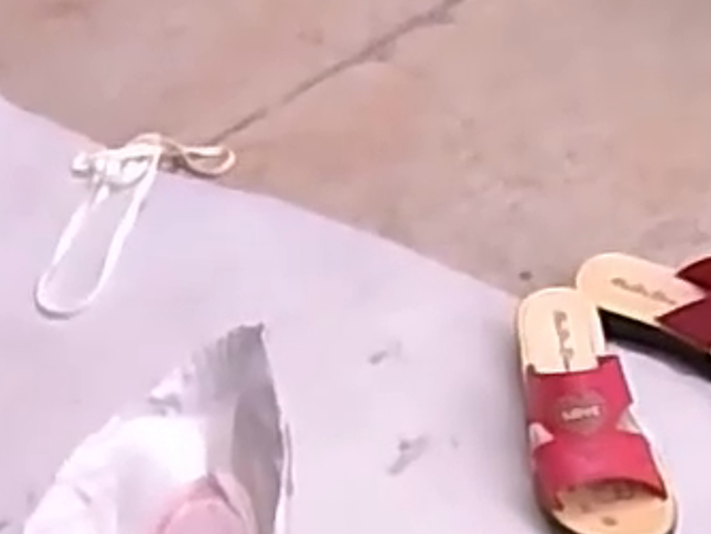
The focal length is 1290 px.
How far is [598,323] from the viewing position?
1011 millimetres

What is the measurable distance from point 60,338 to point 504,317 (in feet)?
1.242

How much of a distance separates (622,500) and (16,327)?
54.4 centimetres

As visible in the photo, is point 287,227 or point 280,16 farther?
point 280,16

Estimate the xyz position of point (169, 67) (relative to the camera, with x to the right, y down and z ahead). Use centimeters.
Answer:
(-19.4, -20.9, 135.2)

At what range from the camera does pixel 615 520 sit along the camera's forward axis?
869 millimetres

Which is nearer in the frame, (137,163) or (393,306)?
(393,306)

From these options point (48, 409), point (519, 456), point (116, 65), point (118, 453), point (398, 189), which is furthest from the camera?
point (116, 65)

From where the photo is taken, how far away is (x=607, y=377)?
89.4 centimetres

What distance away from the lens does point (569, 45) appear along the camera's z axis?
1.327 metres

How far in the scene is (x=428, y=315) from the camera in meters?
1.019

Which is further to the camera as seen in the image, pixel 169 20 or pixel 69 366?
pixel 169 20

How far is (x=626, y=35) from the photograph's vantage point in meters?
1.355

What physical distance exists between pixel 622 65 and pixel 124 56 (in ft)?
1.720

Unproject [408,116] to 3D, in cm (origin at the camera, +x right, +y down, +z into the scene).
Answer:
(5.2, -14.8, 125.7)

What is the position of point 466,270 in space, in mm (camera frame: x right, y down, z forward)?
(96, 3, 1114)

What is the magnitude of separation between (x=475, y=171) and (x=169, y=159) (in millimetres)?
298

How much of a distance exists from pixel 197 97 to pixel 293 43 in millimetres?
130

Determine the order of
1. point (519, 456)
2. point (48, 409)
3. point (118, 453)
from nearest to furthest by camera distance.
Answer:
point (118, 453) < point (519, 456) < point (48, 409)

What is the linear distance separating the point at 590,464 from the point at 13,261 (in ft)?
1.946

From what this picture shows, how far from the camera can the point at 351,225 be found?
114.6 cm

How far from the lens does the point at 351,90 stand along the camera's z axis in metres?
1.299

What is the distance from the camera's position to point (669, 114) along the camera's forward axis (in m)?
1.250
